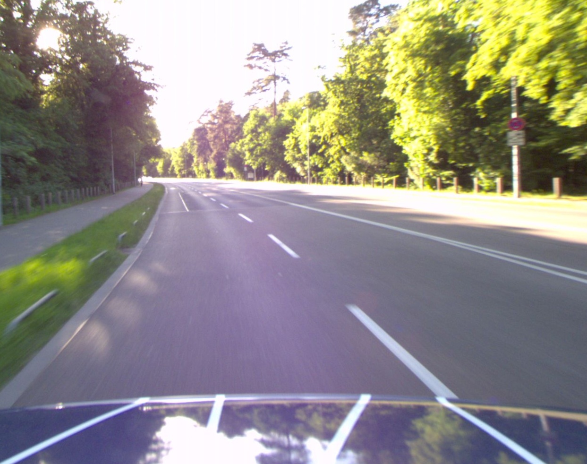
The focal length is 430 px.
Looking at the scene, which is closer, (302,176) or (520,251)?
(520,251)

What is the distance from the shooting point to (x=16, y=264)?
25.9 ft

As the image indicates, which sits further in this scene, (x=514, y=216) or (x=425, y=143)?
(x=425, y=143)

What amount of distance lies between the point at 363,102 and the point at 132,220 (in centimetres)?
3220

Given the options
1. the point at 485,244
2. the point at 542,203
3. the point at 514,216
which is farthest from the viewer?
the point at 542,203

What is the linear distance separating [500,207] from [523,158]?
7.50 metres

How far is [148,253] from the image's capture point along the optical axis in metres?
9.25

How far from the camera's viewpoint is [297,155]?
5329 centimetres

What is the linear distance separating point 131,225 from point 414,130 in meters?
19.3

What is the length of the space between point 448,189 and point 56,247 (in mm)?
25590

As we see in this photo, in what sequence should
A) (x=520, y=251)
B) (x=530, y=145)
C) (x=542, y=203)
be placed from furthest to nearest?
(x=530, y=145), (x=542, y=203), (x=520, y=251)

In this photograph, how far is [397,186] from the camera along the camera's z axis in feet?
115

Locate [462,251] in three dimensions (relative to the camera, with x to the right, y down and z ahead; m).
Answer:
(3.20, 0.32, 9.31)

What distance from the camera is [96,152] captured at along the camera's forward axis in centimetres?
3456

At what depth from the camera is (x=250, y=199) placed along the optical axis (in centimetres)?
2676

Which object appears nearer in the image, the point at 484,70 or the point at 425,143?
the point at 484,70

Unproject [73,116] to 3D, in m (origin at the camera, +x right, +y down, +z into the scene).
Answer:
(-17.09, -8.87, 30.08)

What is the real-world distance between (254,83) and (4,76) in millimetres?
64013

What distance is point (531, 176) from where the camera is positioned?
78.2ft

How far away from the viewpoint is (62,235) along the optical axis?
39.1ft

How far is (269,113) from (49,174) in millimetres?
44554

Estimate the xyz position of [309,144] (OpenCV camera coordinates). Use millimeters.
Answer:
(1349, -9919, 48548)

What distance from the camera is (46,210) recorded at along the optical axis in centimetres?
1923
